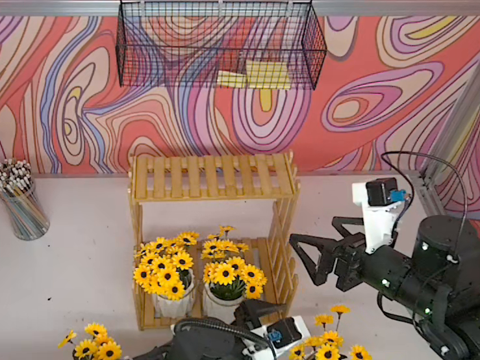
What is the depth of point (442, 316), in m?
0.527
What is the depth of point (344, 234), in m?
0.713
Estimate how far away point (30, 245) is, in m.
1.094
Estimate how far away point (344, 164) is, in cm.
125.8
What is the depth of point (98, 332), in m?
0.774
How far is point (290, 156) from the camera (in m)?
0.861
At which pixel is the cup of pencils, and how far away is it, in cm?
(19, 180), 96.4 cm
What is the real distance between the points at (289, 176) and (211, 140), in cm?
39.6
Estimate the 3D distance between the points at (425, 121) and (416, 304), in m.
0.758
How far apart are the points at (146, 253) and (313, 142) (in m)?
0.590
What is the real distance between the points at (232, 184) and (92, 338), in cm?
35.2
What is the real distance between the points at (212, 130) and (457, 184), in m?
0.617
